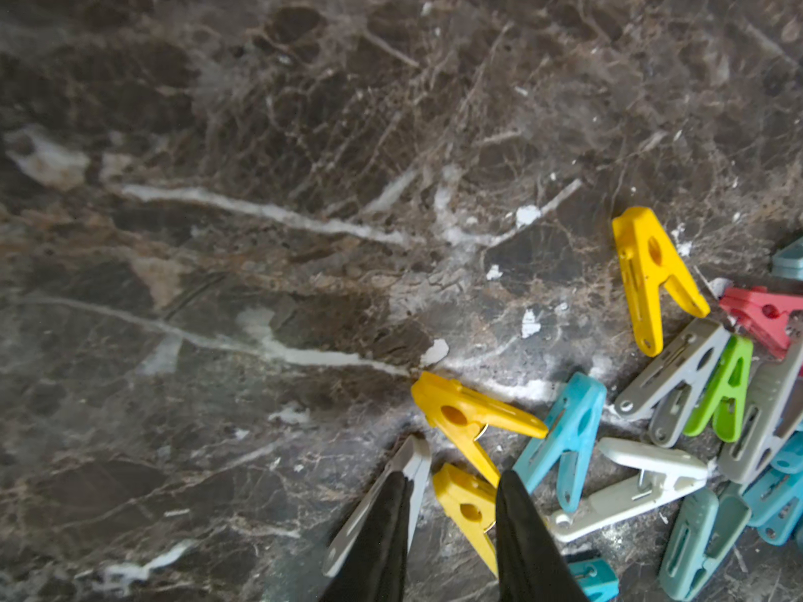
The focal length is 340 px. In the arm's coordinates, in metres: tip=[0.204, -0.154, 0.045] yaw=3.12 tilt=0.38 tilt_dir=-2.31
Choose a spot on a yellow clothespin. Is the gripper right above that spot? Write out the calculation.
Yellow clothespin: pixel (466, 496)
Where the gripper would land: (425, 421)
Gap right in the image ≈ 0.014 m
Gap up in the image ≈ -0.025 m
Image right, in the arm's axes = (cos(yaw), sin(yaw)) = (cos(3.12), sin(3.12)) = (-1.000, 0.022)
Image up, in the arm's axes = (-sin(yaw), cos(yaw)) = (-0.022, -1.000)
Move = gap right × image right + gap up × image up = 0.014 × (-1.000, 0.022) + (-0.025) × (-0.022, -1.000) = (-0.013, 0.025) m
Target = tip + move = (0.204, -0.154) + (-0.013, 0.025) = (0.191, -0.129) m
Distance to move = √((-0.013)² + 0.025²) = 0.028 m
Lined up (within 0.02 m)? 0.028 ≥ 0.02, so no
